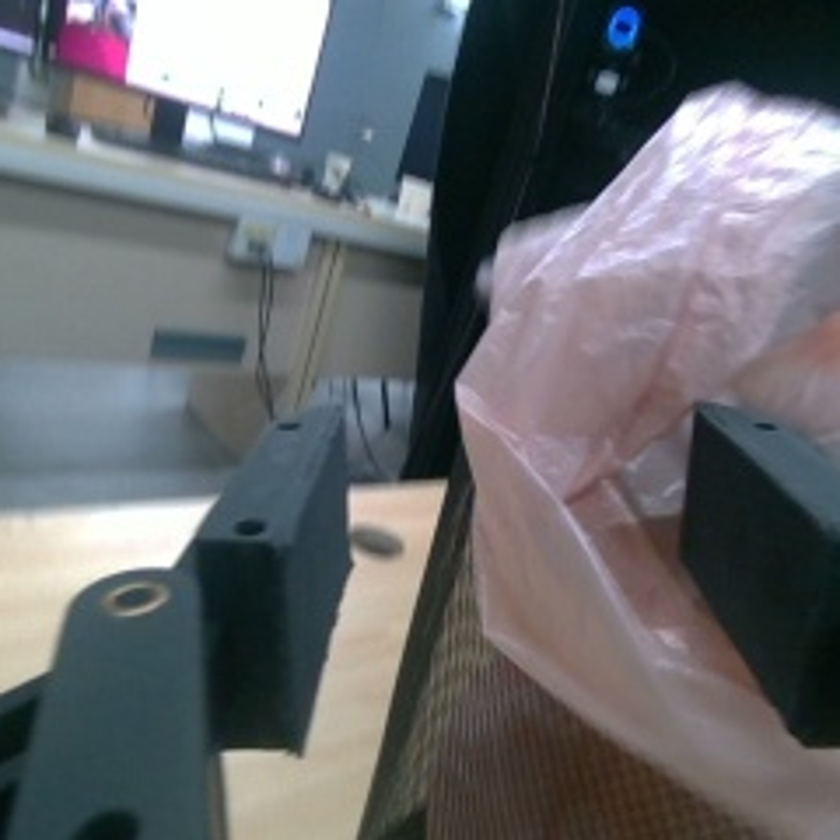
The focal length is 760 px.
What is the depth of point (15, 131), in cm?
133.9
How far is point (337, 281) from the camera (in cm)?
175.8
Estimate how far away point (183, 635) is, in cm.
6.4
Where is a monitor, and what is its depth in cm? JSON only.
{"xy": [211, 54], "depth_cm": 173.9}
